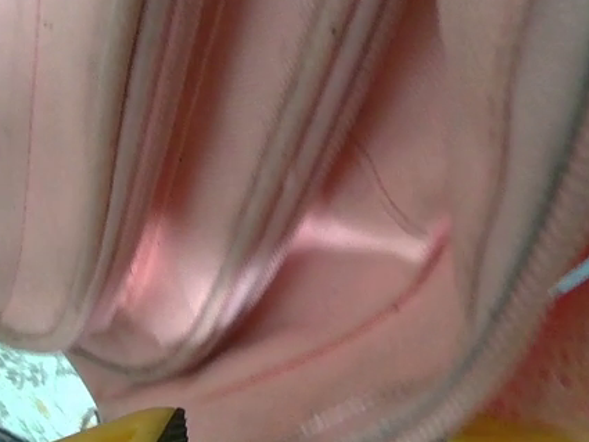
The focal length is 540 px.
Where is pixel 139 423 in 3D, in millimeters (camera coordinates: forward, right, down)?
(82, -24, 31)

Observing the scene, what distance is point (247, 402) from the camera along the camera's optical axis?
10.9 cm

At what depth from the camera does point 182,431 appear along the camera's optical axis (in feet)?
0.292

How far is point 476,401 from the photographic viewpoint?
7.4 centimetres

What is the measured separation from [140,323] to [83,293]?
0.016 m

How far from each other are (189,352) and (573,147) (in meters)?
0.100

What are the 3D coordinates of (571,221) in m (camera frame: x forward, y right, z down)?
(0.063, 0.032, 0.000)

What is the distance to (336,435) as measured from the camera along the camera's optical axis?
0.088 metres

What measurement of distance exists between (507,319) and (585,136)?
24mm

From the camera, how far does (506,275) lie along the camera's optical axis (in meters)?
0.067

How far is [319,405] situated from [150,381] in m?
0.065

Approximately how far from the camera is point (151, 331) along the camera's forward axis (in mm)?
137

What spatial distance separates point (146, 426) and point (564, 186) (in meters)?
0.066

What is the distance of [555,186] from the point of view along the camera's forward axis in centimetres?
6.2

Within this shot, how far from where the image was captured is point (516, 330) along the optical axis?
0.225 ft

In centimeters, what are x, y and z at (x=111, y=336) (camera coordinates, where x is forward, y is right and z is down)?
(14.5, -4.9, 3.1)

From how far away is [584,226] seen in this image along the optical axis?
6.4cm
